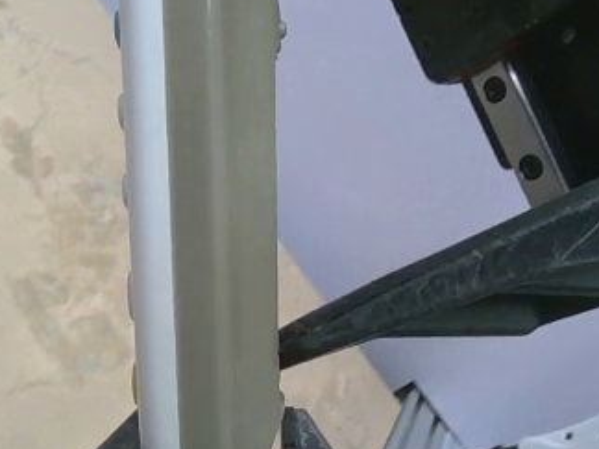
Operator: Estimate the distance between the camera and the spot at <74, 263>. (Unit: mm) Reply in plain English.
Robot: In camera coordinates, the spot at <74, 263> has a depth of 500 mm.
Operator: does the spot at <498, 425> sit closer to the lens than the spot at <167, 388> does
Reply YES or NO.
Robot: NO
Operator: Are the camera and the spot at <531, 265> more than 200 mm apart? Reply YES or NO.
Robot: NO
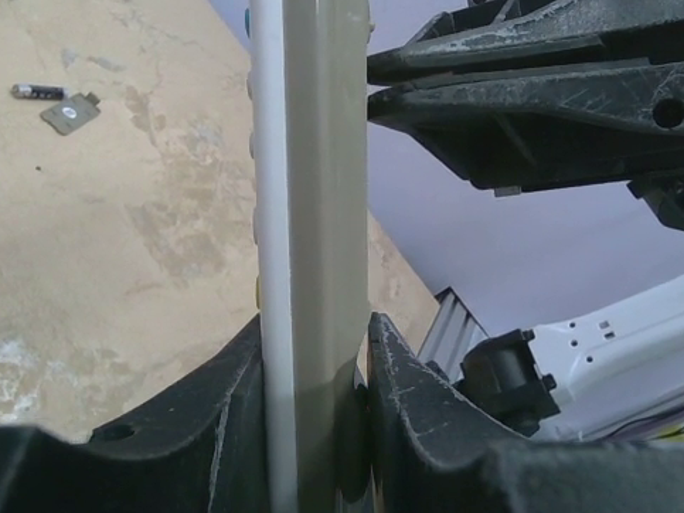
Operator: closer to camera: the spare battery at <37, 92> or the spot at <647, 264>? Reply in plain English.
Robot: The spare battery at <37, 92> and the spot at <647, 264> differ in depth, and the closer of them is the spare battery at <37, 92>.
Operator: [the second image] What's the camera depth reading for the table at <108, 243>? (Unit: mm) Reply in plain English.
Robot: The estimated depth of the table at <108, 243> from the camera is 416 mm.
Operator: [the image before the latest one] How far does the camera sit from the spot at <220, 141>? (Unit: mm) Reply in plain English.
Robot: Measured from the camera, the spot at <220, 141> is 99 mm away.
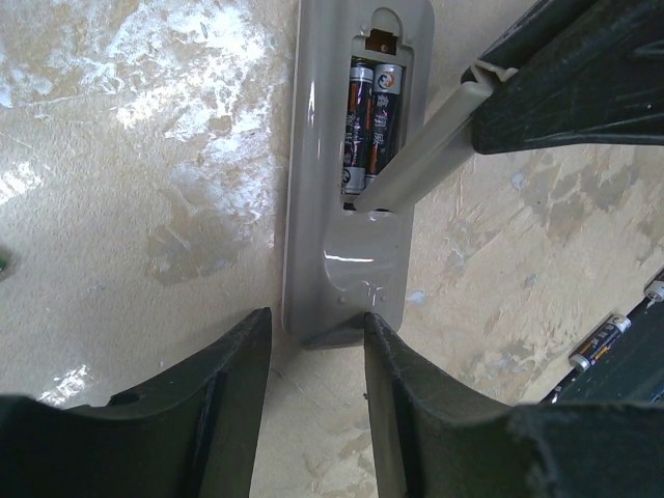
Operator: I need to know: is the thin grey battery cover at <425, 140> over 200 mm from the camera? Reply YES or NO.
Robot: NO
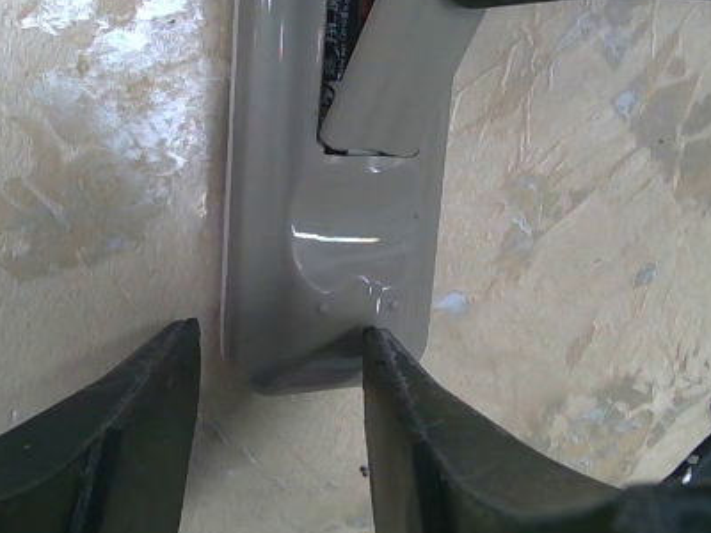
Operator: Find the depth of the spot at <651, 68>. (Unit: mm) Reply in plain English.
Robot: Along the camera's viewing axis, the spot at <651, 68> is 198 mm out.
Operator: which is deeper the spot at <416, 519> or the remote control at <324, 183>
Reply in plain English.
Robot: Of the spot at <416, 519> and the remote control at <324, 183>, the more remote from the camera is the remote control at <324, 183>.
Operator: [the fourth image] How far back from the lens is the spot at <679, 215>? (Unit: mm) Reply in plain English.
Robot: From the lens, the spot at <679, 215> is about 216 mm away.
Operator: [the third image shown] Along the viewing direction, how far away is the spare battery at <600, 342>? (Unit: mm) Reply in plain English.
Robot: Seen from the camera, the spare battery at <600, 342> lies at a depth of 235 mm.
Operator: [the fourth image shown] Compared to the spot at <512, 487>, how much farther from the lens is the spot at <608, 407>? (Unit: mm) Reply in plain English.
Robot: The distance from the camera to the spot at <608, 407> exceeds that to the spot at <512, 487> by 150 mm.
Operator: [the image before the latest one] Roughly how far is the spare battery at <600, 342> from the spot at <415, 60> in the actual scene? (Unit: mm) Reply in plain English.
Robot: The spot at <415, 60> lies at a distance from the spare battery at <600, 342> of about 198 mm.
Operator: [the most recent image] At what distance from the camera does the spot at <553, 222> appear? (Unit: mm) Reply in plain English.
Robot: Judging by eye, the spot at <553, 222> is 196 mm from the camera.
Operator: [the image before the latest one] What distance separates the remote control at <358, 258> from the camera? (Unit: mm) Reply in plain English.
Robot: The camera's distance to the remote control at <358, 258> comes out to 145 mm.
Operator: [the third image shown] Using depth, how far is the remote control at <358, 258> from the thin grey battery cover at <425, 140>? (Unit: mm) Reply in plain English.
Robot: Straight-line distance, the remote control at <358, 258> to the thin grey battery cover at <425, 140>: 50 mm.
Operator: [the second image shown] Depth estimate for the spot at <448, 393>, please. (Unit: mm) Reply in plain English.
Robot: Looking through the camera, the spot at <448, 393> is about 91 mm away.
